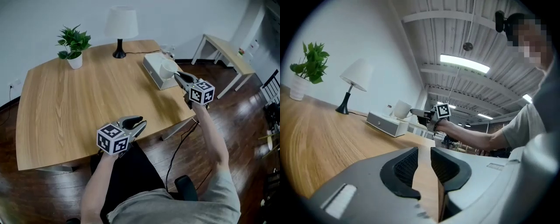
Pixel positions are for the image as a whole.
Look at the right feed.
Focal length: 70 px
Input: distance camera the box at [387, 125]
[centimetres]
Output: 32.7 centimeters.
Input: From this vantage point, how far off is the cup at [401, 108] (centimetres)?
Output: 30.7 centimeters.
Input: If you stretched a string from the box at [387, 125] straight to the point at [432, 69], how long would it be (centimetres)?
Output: 238.9 centimeters.
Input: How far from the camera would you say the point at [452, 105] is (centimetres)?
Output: 392.8 centimeters.
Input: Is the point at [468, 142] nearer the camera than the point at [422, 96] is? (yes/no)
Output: Yes.
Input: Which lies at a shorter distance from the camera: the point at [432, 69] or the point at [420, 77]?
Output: The point at [432, 69].
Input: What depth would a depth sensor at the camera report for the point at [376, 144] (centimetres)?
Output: 19.1 centimeters.
